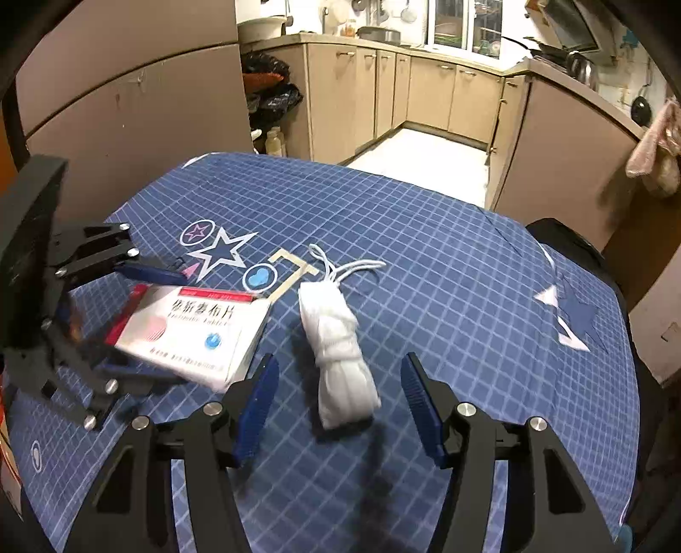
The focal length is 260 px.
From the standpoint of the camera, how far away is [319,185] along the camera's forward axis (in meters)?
0.295

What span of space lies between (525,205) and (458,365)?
87.7 cm

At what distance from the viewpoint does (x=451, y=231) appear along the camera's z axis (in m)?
0.239

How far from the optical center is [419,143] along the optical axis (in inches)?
69.69

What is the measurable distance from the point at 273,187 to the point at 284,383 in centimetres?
23.8

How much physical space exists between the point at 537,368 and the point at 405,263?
0.453ft

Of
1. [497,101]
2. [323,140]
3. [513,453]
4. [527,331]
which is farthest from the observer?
[497,101]

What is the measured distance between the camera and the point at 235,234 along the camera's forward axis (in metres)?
0.241

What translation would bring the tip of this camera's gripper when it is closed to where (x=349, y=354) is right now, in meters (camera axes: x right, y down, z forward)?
(0.003, -0.002, 0.007)

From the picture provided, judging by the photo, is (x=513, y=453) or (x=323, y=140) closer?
(x=513, y=453)

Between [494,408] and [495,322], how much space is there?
0.067 meters

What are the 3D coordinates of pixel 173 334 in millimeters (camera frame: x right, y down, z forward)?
(-116, 30, 152)

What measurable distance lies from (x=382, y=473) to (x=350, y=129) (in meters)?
1.513

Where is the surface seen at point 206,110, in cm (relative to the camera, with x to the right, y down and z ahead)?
(-33.9, -45.4, 47.8)

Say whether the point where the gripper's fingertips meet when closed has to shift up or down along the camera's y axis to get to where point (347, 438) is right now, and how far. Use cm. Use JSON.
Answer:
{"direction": "down", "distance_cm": 4.7}

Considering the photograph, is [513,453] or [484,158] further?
[484,158]

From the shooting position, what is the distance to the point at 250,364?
15.8cm

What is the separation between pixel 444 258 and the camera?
0.215 meters

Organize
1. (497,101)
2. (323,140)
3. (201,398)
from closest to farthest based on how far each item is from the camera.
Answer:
(201,398) < (323,140) < (497,101)

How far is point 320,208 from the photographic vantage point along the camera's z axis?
26.3 centimetres

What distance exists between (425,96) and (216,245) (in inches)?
92.73

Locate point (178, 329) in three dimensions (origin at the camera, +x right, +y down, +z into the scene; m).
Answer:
(-0.112, 0.027, 0.154)

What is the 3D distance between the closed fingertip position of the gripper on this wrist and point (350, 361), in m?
0.007

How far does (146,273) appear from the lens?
0.161 meters

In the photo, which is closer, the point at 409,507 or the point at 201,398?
the point at 409,507

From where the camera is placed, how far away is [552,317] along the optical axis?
0.569ft

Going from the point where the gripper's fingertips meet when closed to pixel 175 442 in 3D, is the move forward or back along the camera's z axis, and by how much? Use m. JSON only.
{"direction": "back", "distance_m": 0.067}
